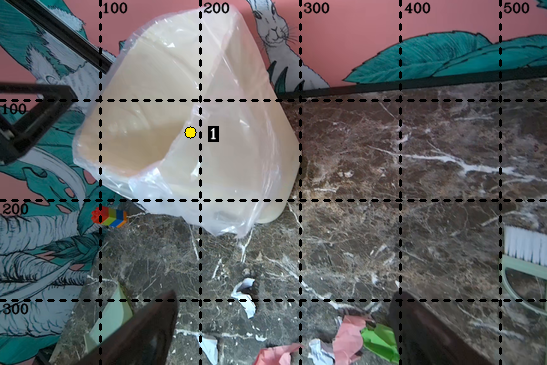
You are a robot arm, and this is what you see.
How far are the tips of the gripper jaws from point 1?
Looks like 15.4 centimeters.

